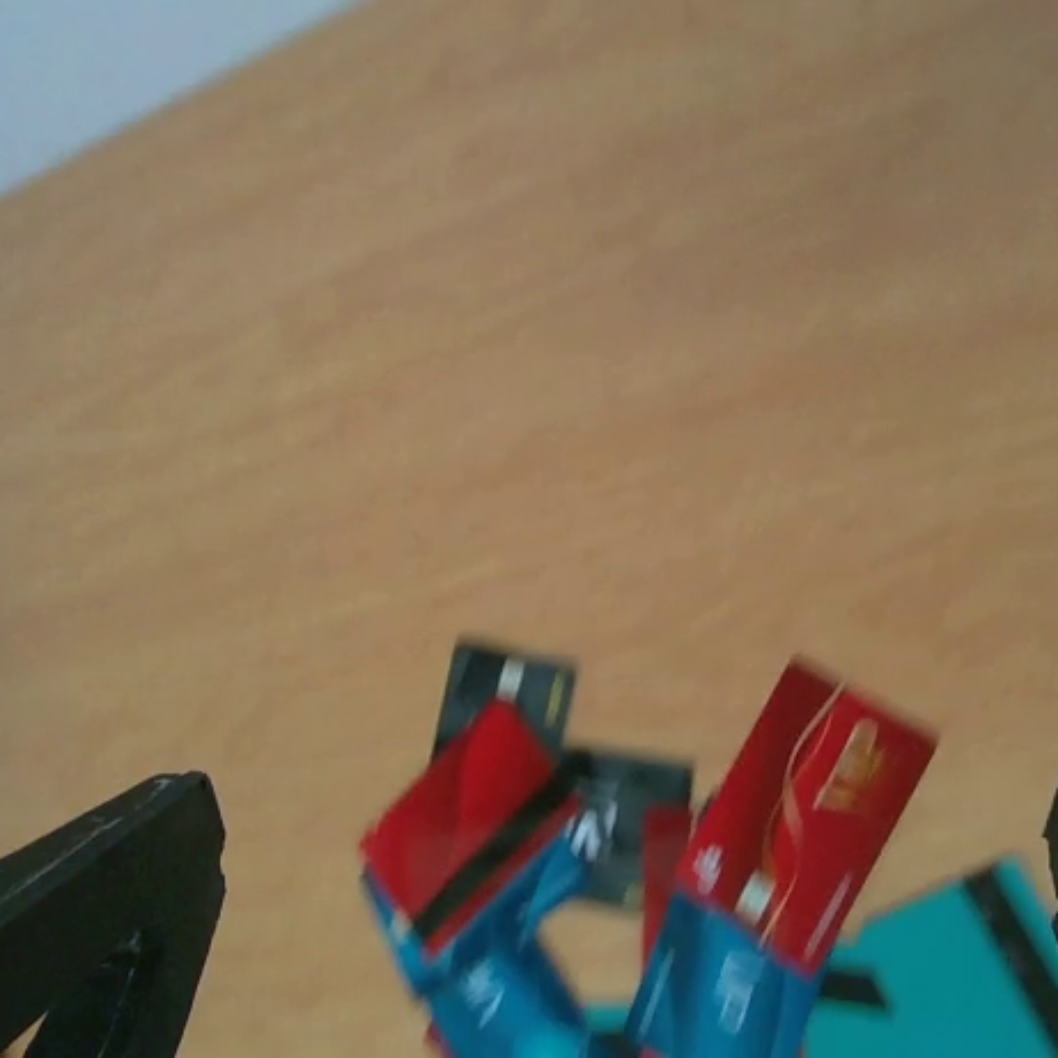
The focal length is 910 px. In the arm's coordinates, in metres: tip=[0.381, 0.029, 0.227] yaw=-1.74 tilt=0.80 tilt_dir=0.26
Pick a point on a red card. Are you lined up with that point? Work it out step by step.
Red card: at (799, 822)
Where the gripper would land if lowered vertically: (897, 765)
Error right in the image ~ -0.032 m
Error up in the image ~ -0.019 m
Image right, in the arm's axes = (cos(yaw), sin(yaw)) = (cos(-1.74), sin(-1.74)) = (-0.168, -0.986)
Image up, in the arm's axes = (-sin(yaw), cos(yaw)) = (0.986, -0.168)
Move = error right * image right + error up * image up = -0.032 * (-0.168, -0.986) + (-0.019) * (0.986, -0.168) = (-0.013, 0.035) m
New position = tip + move = (0.381, 0.029) + (-0.013, 0.035) = (0.368, 0.064) m
Distance to move = sqrt((-0.013)**2 + 0.035**2) = 0.037 m
Lined up (within 0.02 m)? 0.037 >= 0.02, so no
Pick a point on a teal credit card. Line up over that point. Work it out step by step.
Teal credit card: at (962, 967)
Where the gripper would land if lowered vertically: (897, 765)
Error right in the image ~ 0.015 m
Error up in the image ~ -0.058 m
Image right, in the arm's axes = (cos(yaw), sin(yaw)) = (cos(-1.74), sin(-1.74)) = (-0.168, -0.986)
Image up, in the arm's axes = (-sin(yaw), cos(yaw)) = (0.986, -0.168)
Move = error right * image right + error up * image up = 0.015 * (-0.168, -0.986) + (-0.058) * (0.986, -0.168) = (-0.060, -0.005) m
New position = tip + move = (0.381, 0.029) + (-0.060, -0.005) = (0.321, 0.024) m
Distance to move = sqrt((-0.060)**2 + (-0.005)**2) = 0.060 m
Lined up before moving (within 0.02 m)? 0.060 >= 0.02, so no
